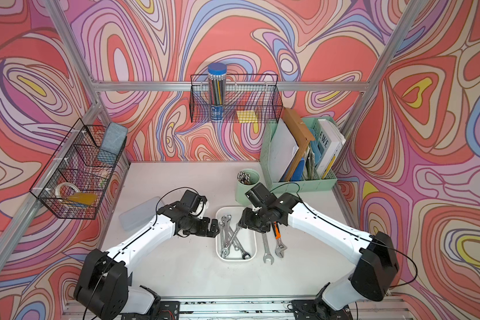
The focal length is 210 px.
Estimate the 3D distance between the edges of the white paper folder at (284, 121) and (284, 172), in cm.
23.3
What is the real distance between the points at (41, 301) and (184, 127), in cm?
87.4
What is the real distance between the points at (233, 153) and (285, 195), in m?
0.664
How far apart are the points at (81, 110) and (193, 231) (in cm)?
67.9
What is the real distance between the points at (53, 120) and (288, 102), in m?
0.947
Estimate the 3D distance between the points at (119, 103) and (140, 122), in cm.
12.5
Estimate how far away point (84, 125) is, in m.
0.825
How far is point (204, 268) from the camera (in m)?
0.852
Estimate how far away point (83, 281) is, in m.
0.436
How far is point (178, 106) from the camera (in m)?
1.011
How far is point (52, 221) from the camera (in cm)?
71.7
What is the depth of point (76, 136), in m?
0.781
